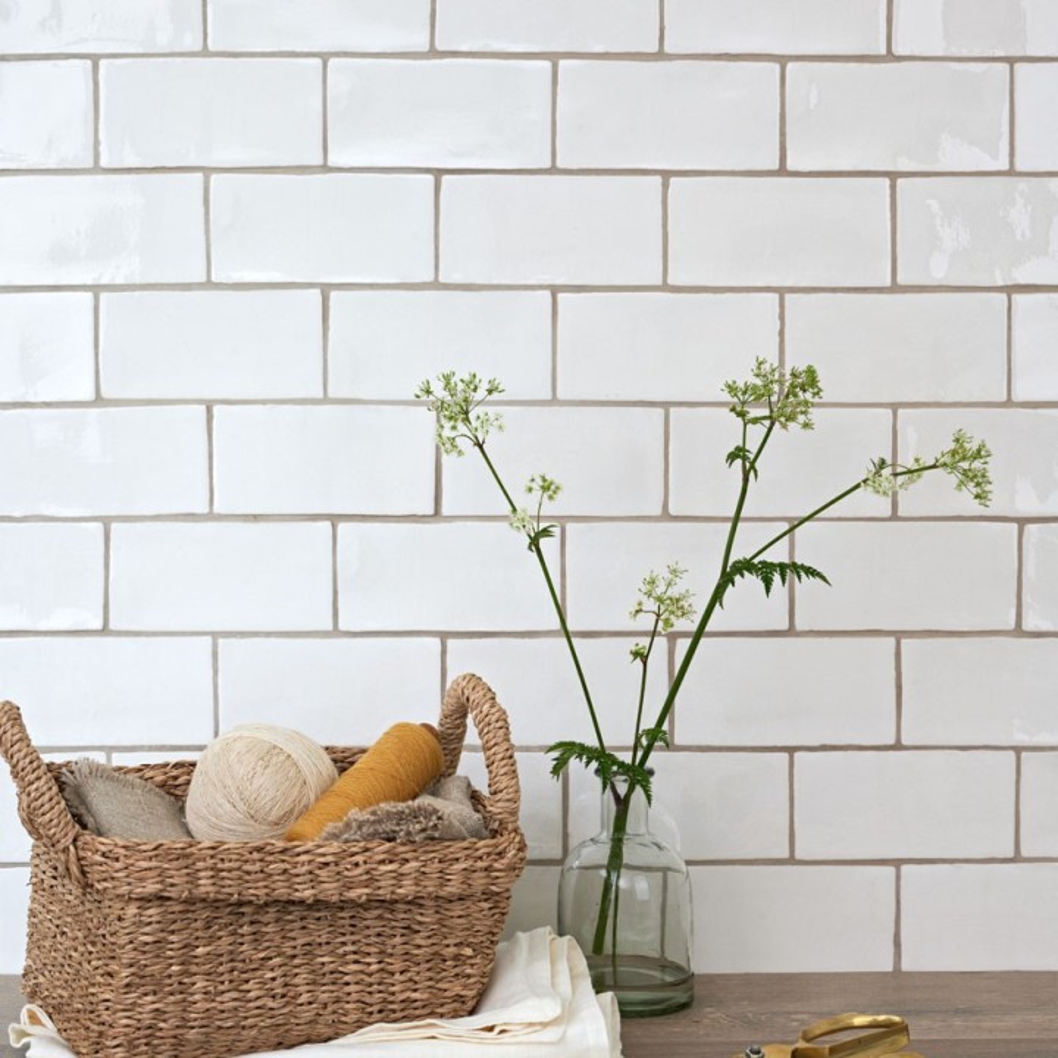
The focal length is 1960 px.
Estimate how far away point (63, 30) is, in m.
1.359
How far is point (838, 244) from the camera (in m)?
1.373
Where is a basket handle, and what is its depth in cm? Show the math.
Position in the image: (491, 741)
Edge pixels: (456, 678), (516, 826)
Apparent size = √((516 − 456)² + (826 − 678)²) = 160 px
Physical size ≈ 9.7 cm
Depth = focal length × physical size ÷ apparent size = 1960 × 9.7 ÷ 160 = 118.8 cm
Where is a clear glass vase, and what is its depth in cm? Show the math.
Position in the image: (629, 910)
Edge pixels: (606, 789), (653, 1016)
Apparent size = √((653 − 606)² + (1016 − 789)²) = 232 px
Physical size ≈ 14.8 cm
Depth = focal length × physical size ÷ apparent size = 1960 × 14.8 ÷ 232 = 125.0 cm
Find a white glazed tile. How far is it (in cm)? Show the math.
Position in the image: (704, 805)
Edge pixels: (569, 800), (786, 805)
Apparent size = √((786 − 569)² + (805 − 800)²) = 217 px
Physical size ≈ 15.2 cm
Depth = focal length × physical size ÷ apparent size = 1960 × 15.2 ÷ 217 = 137.3 cm
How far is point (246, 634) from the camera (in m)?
1.362
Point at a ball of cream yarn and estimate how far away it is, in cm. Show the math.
Position in the image: (256, 783)
Edge pixels: (187, 814), (325, 751)
Apparent size = √((325 − 187)² + (814 − 751)²) = 152 px
Physical size ≈ 9.2 cm
Depth = focal length × physical size ÷ apparent size = 1960 × 9.2 ÷ 152 = 118.6 cm
